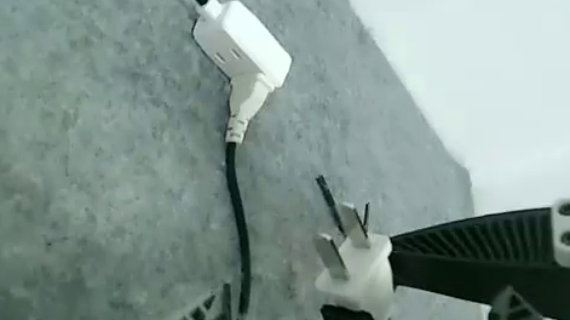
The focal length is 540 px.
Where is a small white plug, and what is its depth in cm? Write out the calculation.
Location: (356, 275)
Opposite edges: (336, 300), (385, 236)
Apparent size = sqrt((385 - 336)^2 + (300 - 236)^2) = 81 px
Actual size ≈ 2.4 cm
Distance from the camera = focal length * actual size / apparent size = 540 * 2.4 / 81 = 16.0 cm
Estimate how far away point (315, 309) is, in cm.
31.3
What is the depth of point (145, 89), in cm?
23.5
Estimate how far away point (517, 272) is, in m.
0.15
